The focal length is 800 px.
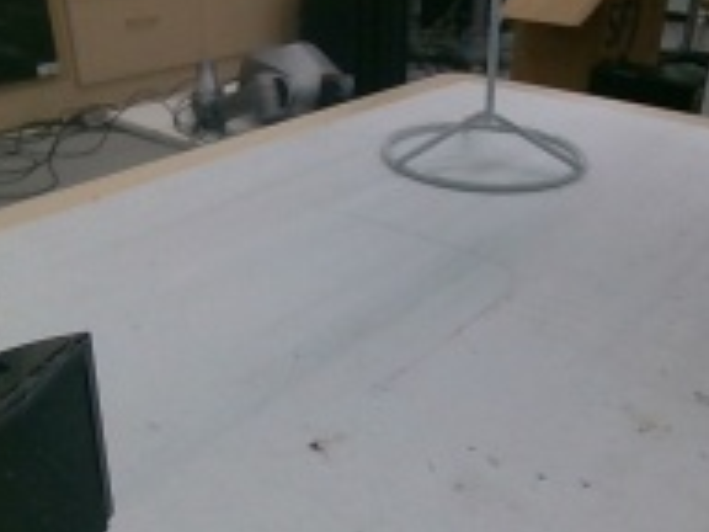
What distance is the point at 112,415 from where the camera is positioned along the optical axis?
284mm

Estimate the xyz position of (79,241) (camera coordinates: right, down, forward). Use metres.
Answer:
(-0.138, -0.011, 0.416)

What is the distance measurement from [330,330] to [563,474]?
12.1cm

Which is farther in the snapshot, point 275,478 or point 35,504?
point 275,478

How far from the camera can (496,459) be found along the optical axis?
0.26 meters

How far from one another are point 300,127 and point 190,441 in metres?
0.42

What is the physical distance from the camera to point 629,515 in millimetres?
236

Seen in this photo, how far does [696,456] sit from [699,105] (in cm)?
206.8

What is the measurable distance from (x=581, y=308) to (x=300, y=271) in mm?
132

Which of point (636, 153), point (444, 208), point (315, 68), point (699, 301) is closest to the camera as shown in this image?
point (699, 301)

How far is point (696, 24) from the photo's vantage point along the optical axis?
321.7 centimetres

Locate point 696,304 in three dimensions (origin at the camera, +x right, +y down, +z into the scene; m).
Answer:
(0.157, 0.018, 0.359)

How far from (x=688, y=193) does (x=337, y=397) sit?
302 millimetres

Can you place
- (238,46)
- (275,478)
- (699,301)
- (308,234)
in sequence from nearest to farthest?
1. (275,478)
2. (699,301)
3. (308,234)
4. (238,46)

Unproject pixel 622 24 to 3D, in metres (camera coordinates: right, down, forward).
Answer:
(0.793, -0.712, 2.370)

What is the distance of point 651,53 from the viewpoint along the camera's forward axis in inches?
98.28

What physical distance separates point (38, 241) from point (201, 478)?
21.0 centimetres

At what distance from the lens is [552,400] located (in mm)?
290

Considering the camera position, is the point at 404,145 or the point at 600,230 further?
the point at 404,145

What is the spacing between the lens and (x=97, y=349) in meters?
0.33

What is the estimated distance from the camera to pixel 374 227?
0.43 m

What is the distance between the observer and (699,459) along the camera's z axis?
25.9 centimetres

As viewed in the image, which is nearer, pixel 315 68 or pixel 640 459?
pixel 640 459
